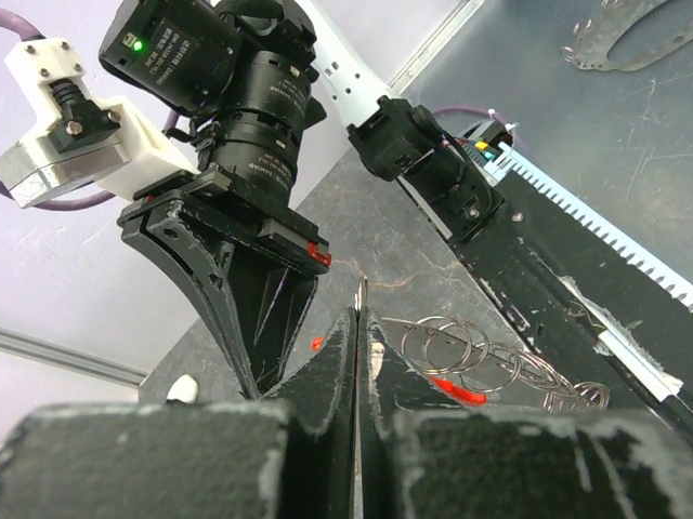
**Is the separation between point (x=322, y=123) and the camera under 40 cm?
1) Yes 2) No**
2)

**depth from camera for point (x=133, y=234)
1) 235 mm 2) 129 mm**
1)

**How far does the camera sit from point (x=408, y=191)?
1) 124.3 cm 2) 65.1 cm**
2)

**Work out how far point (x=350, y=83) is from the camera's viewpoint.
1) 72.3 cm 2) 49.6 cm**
2)

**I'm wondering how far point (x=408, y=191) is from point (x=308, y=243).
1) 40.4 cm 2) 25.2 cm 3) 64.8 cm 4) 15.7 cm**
1)

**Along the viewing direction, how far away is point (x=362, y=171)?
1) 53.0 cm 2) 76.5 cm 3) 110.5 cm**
2)

